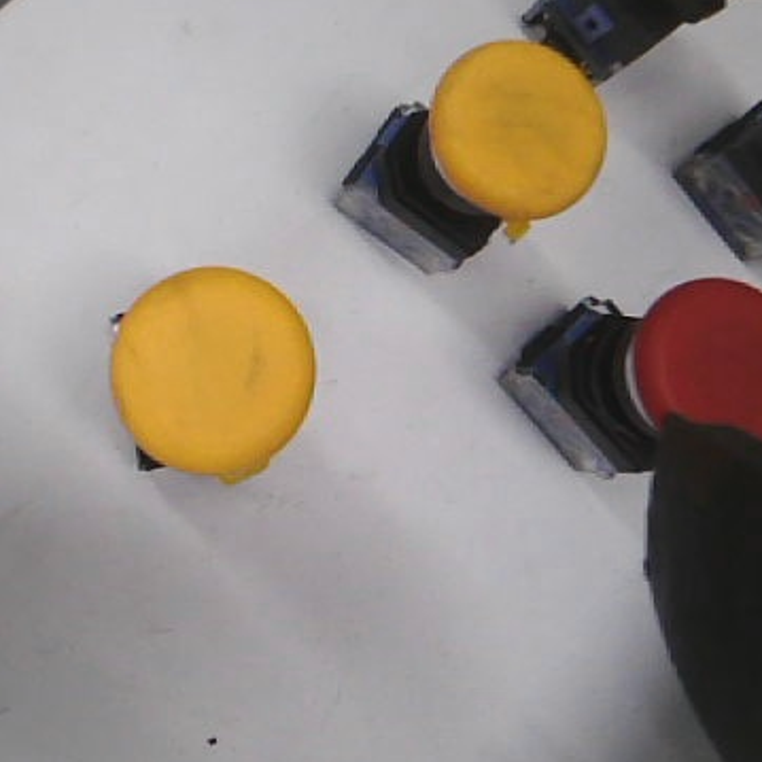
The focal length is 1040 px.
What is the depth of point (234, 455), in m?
0.186
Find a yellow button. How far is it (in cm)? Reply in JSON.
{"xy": [211, 359], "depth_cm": 18.8}
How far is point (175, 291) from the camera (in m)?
0.189
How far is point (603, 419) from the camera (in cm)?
23.9
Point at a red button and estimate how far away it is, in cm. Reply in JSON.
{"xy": [720, 355], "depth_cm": 20.8}
